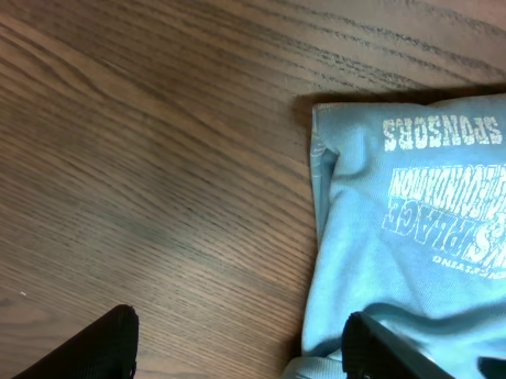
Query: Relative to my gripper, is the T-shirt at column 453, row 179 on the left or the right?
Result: Right for the T-shirt at column 453, row 179.
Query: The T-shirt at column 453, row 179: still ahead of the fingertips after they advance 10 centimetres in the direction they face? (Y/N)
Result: N.
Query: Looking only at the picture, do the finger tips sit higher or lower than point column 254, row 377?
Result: In the picture, the finger tips appear higher than point column 254, row 377.
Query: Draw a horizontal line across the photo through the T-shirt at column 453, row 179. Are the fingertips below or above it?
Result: In the photo, the fingertips are below the T-shirt at column 453, row 179.
